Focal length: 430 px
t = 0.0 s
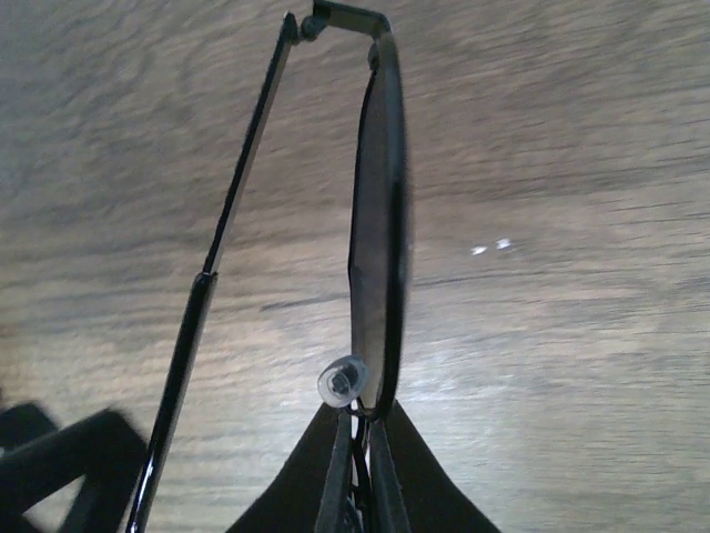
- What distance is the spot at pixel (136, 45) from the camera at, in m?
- 0.153m
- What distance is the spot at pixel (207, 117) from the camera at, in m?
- 0.153m
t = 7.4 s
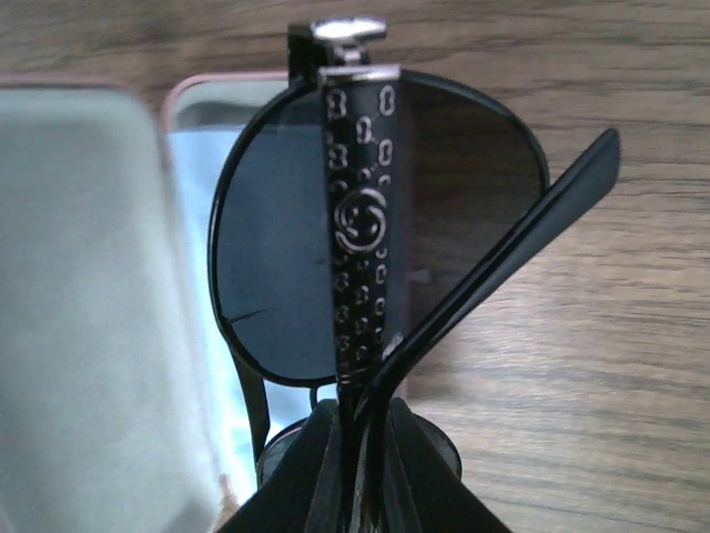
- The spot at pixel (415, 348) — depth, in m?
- 0.099m
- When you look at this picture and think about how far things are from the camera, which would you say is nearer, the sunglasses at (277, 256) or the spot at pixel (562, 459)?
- The sunglasses at (277, 256)
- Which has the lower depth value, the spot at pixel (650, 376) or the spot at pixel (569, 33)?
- The spot at pixel (569, 33)
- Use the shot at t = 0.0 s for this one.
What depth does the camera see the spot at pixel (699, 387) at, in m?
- 0.139m
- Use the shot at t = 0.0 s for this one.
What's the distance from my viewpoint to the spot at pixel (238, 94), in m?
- 0.149m
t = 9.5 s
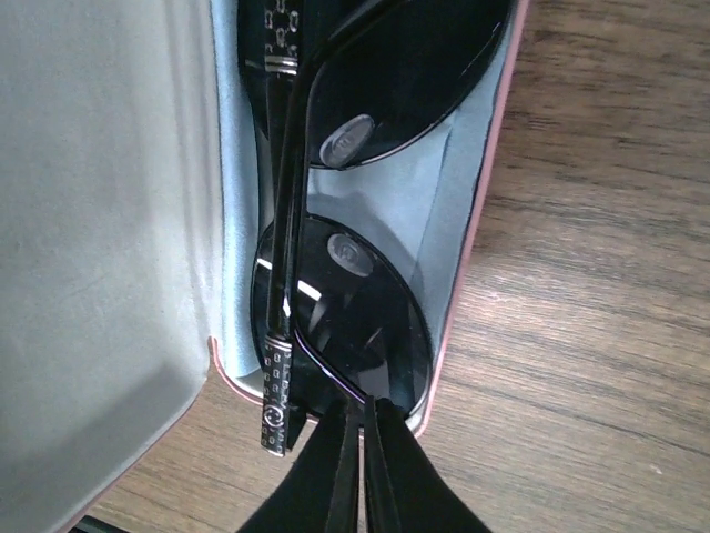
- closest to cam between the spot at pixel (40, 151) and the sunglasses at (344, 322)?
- The spot at pixel (40, 151)
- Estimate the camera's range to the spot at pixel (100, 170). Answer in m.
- 0.093m
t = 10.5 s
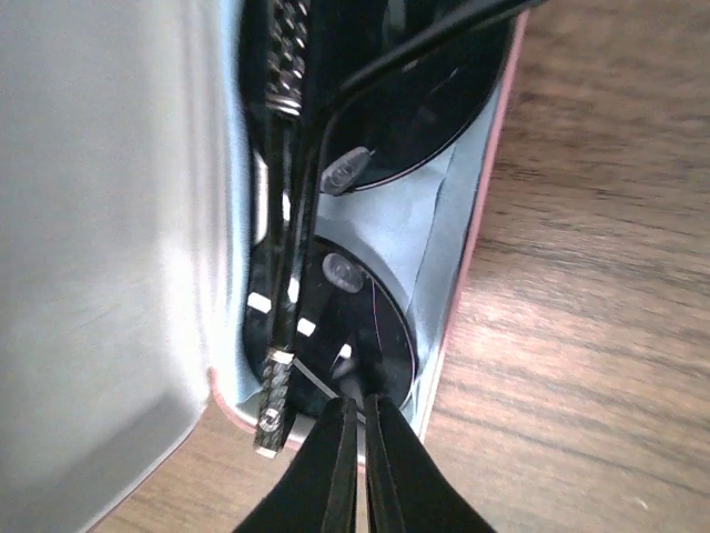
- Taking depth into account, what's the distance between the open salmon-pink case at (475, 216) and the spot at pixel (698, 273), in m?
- 0.054m
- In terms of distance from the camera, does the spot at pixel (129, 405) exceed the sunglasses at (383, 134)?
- Yes
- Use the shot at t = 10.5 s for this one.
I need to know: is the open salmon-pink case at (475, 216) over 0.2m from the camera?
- No
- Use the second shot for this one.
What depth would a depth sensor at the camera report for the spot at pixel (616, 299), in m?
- 0.128m
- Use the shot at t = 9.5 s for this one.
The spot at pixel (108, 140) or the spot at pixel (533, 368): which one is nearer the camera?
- The spot at pixel (108, 140)
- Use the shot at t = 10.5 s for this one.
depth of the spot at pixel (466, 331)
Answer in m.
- 0.123m
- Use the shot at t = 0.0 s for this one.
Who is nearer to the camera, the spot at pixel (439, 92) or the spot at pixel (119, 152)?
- The spot at pixel (439, 92)
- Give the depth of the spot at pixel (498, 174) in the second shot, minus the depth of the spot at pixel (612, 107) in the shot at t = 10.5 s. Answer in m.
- 0.028m
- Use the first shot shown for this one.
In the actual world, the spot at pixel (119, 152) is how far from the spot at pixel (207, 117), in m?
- 0.040m
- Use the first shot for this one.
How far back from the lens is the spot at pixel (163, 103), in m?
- 0.155m
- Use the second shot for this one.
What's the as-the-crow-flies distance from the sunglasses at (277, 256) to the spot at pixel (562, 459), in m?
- 0.125m
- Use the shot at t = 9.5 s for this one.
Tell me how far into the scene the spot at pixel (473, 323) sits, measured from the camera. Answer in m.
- 0.122m
